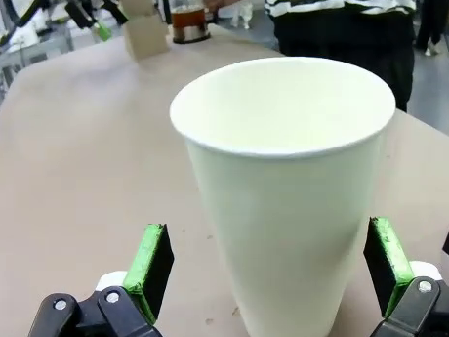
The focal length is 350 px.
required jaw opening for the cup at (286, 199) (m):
0.07
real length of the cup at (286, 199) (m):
0.12
